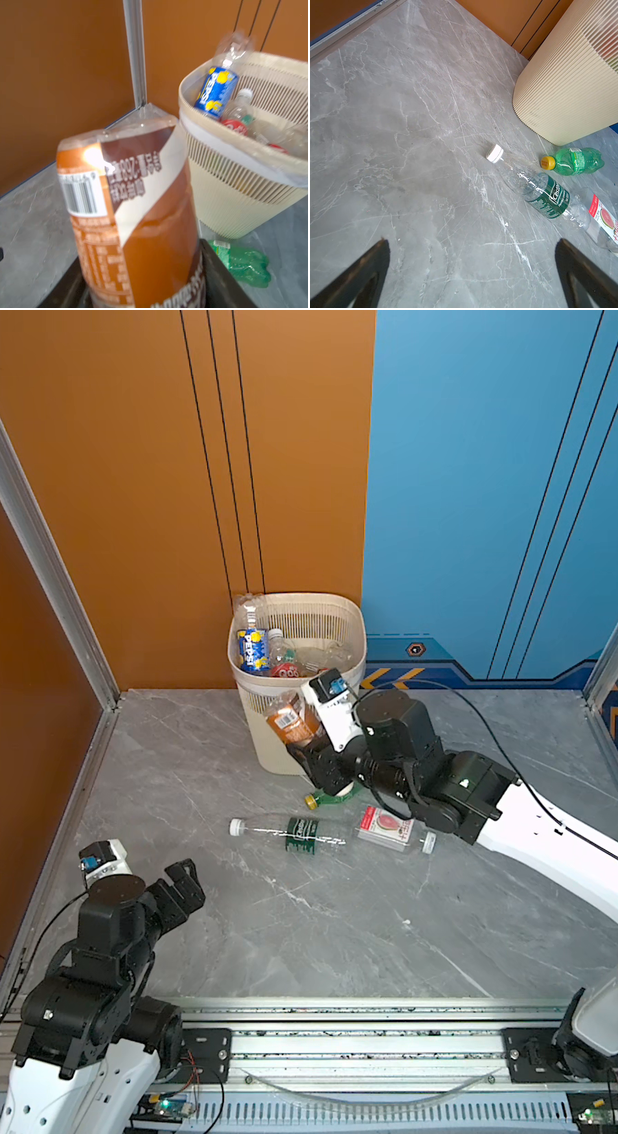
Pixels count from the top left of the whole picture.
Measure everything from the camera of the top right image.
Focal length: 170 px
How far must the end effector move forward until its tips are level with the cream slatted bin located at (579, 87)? approximately 26.4 cm
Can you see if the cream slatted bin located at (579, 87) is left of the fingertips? no
